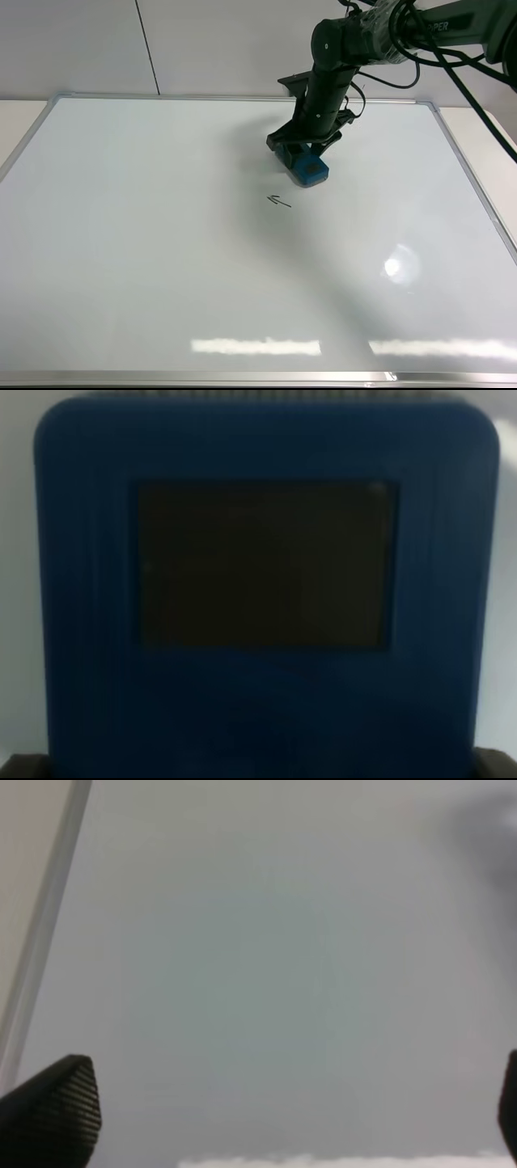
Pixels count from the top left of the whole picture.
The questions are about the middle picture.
depth to the eraser at pixel (262, 708) (cm): 10
depth to the spot at pixel (387, 465) (cm): 10
depth to the spot at pixel (307, 437) (cm): 10
depth to the spot at pixel (242, 407) (cm): 10
